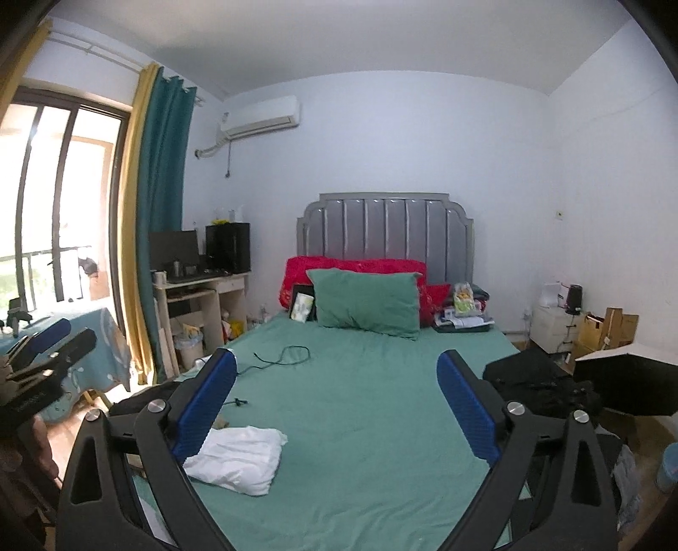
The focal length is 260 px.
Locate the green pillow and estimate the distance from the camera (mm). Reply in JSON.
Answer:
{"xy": [366, 303], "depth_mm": 1470}

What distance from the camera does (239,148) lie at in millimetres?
2239

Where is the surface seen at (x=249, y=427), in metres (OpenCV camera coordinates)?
(-0.231, 0.381, 0.578)

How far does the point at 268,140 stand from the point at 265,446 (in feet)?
8.051

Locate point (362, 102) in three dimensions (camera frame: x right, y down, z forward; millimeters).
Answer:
(224, -1616, 1953)

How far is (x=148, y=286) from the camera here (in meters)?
1.466

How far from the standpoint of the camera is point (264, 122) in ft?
6.651

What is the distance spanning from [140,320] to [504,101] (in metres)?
3.586

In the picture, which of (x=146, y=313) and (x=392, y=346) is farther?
(x=146, y=313)

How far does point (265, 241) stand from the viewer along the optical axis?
2.300 meters

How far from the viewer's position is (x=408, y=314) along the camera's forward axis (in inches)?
54.99

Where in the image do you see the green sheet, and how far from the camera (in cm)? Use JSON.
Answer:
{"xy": [373, 407], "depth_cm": 77.1}

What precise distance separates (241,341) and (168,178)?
1.554 metres

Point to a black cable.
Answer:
(282, 359)

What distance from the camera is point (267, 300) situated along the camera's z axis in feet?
7.785

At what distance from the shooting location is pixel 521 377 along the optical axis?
2.152 ft

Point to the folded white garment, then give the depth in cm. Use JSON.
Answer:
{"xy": [239, 451], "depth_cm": 49.4}

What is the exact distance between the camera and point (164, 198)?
1.737 m

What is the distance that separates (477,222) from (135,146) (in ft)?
8.934

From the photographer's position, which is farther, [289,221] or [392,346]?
[289,221]

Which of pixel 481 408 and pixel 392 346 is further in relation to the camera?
pixel 392 346
